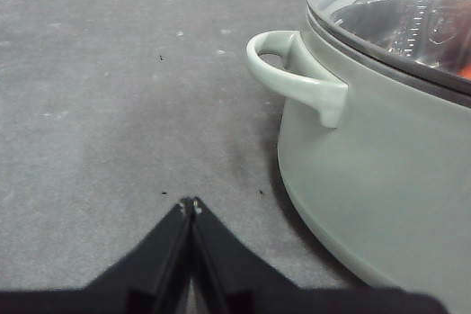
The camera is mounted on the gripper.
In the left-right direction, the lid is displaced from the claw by 15.7 cm right.
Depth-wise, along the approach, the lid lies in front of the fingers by 20.0 cm.
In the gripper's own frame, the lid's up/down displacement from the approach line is 4.7 cm up.
